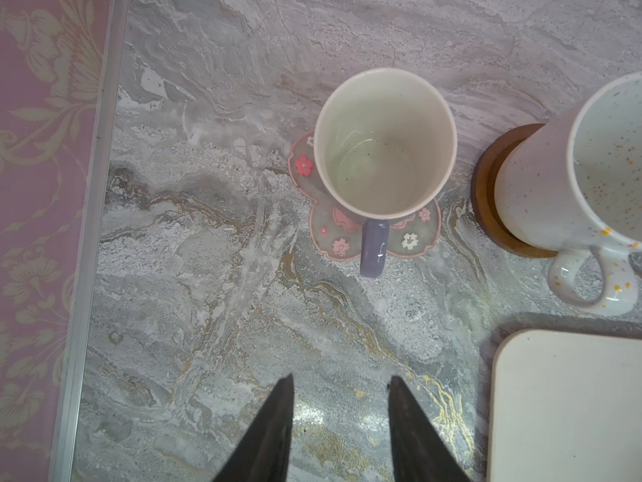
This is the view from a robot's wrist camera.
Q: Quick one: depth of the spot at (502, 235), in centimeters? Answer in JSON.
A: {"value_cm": 22.1}
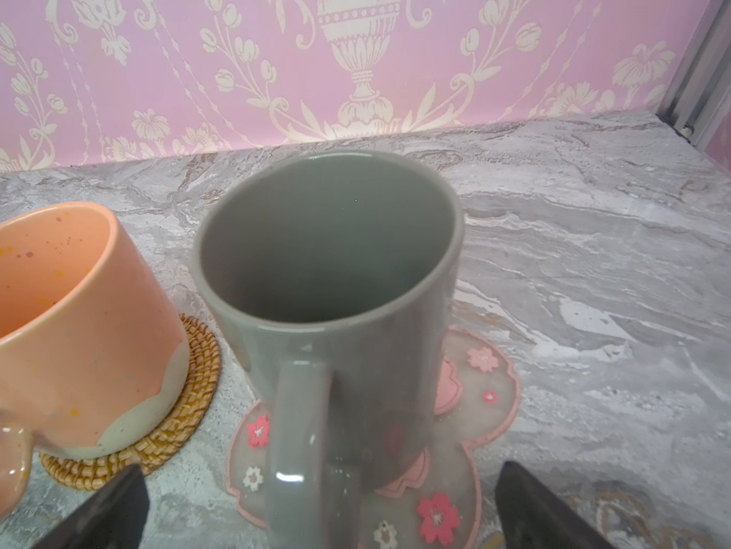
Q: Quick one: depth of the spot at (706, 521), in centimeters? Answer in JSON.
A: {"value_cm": 15.4}
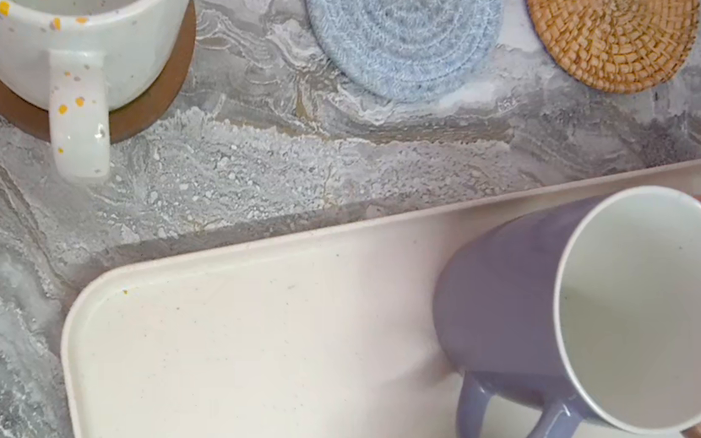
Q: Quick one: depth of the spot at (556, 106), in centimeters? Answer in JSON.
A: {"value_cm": 36.1}
